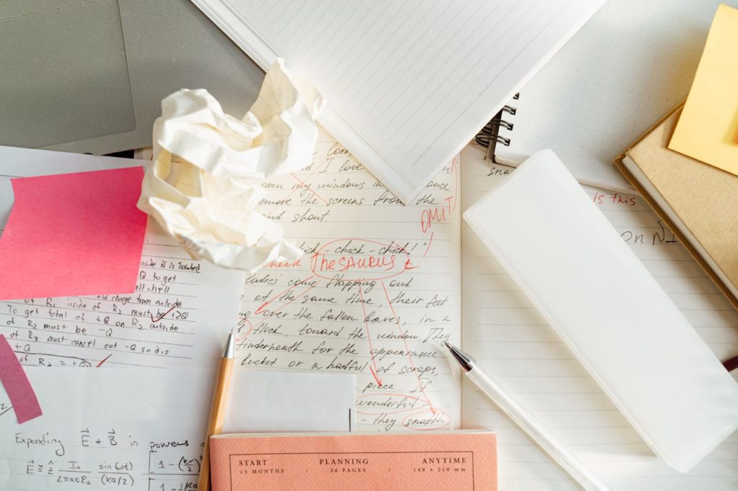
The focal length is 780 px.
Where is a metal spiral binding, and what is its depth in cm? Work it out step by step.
Position in the image: (494, 129)
Endpoints: (484, 157), (518, 93)
Size in pixels = √((518 - 484)² + (157 - 93)²) = 72 px
Physical size ≈ 3.9 cm
Distance from the camera = focal length · physical size / size in pixels = 780 · 3.9 / 72 = 42.2 cm
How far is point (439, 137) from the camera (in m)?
0.41
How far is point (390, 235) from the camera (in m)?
0.42
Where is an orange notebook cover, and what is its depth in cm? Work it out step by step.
Position in the image: (354, 462)
Endpoints: (210, 462), (496, 462)
Size in pixels = 496 - 210 = 286 px
Physical size ≈ 14.6 cm
Distance from the camera = focal length · physical size / size in pixels = 780 · 14.6 / 286 = 39.8 cm
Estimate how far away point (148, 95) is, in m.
0.41
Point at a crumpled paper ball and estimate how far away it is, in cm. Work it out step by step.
Position in the image: (229, 169)
Endpoints: (185, 248), (284, 65)
Size in pixels = √((284 - 185)² + (248 - 65)²) = 208 px
Physical size ≈ 10.1 cm
Distance from the camera = focal length · physical size / size in pixels = 780 · 10.1 / 208 = 37.9 cm
